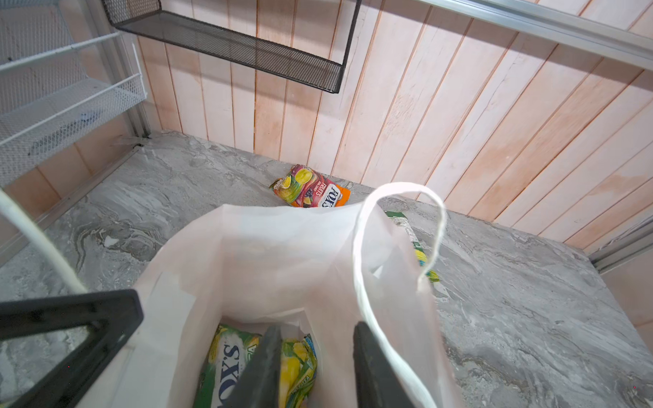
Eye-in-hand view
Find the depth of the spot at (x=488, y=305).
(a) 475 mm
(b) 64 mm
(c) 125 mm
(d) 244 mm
(a) 475 mm
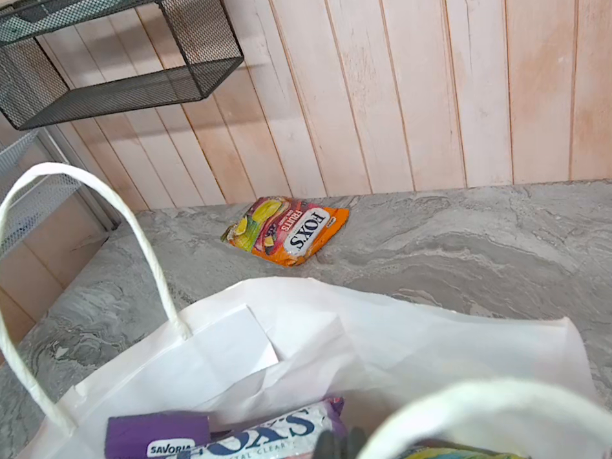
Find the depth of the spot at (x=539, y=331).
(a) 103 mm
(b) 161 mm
(b) 161 mm
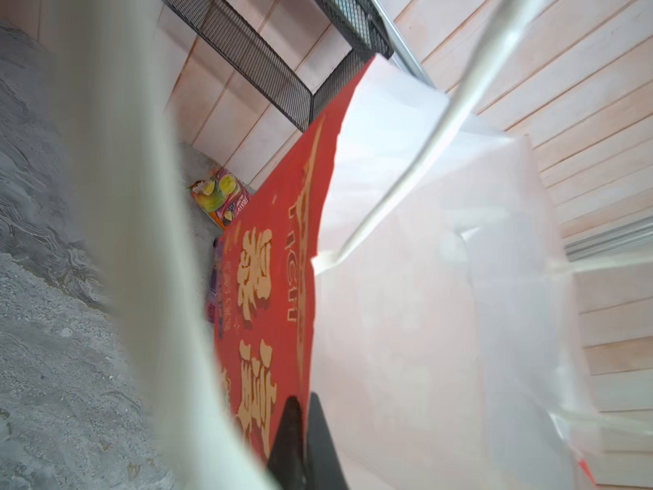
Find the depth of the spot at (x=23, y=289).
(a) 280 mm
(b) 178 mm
(a) 280 mm
